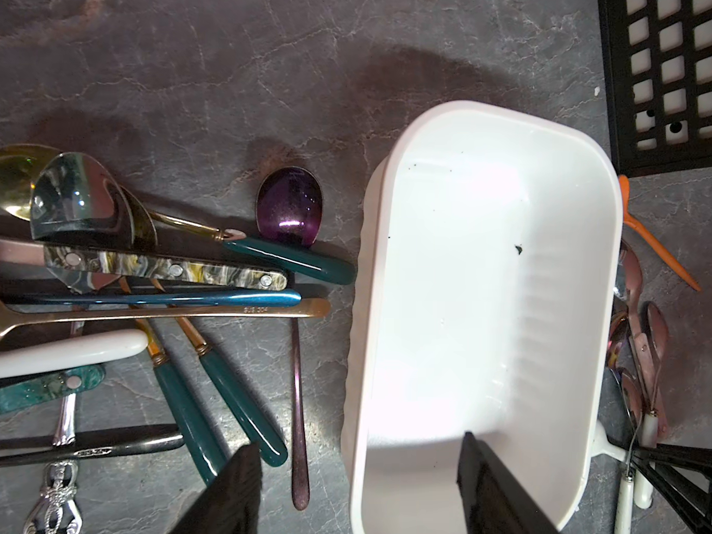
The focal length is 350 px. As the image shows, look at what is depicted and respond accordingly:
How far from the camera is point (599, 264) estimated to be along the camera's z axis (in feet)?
0.77

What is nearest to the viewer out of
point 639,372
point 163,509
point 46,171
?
point 46,171

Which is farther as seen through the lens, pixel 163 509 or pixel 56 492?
pixel 163 509

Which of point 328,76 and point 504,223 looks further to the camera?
point 504,223

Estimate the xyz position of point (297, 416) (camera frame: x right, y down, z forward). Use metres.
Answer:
(-0.038, 0.091, 0.230)

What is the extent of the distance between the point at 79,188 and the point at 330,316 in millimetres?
145

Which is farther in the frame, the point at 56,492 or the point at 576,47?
the point at 576,47

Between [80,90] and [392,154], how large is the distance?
166mm

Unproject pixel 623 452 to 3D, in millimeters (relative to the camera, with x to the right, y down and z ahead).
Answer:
(255, 165, 329)

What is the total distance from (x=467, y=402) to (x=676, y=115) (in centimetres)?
25.3

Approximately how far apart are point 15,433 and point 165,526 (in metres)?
0.10

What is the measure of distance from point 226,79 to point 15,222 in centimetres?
12.9

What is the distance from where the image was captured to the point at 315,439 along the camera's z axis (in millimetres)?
239

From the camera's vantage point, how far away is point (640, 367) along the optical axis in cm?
32.1

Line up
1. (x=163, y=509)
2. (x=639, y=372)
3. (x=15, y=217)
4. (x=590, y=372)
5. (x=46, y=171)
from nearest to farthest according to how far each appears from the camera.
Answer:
(x=46, y=171), (x=15, y=217), (x=163, y=509), (x=590, y=372), (x=639, y=372)

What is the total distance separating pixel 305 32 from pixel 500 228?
0.18m

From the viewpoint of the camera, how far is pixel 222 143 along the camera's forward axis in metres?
0.20

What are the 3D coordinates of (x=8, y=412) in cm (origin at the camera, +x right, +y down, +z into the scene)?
(-18.1, 7.1, 18.6)

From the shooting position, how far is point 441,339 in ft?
0.85

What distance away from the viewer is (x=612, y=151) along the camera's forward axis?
0.971 ft

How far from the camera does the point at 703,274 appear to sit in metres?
0.35

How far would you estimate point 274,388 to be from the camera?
227 millimetres

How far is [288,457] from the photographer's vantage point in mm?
224
